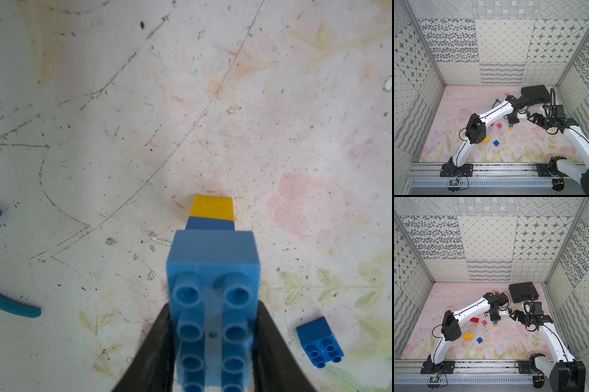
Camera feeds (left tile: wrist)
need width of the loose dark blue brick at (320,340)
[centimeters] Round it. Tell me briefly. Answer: Roughly 3 cm.
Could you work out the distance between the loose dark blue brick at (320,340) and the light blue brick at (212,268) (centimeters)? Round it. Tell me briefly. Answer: Roughly 20 cm.
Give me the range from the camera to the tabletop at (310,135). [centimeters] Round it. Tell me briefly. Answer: Looks like 17 cm.
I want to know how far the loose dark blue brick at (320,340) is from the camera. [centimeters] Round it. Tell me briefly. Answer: Maybe 21 cm.
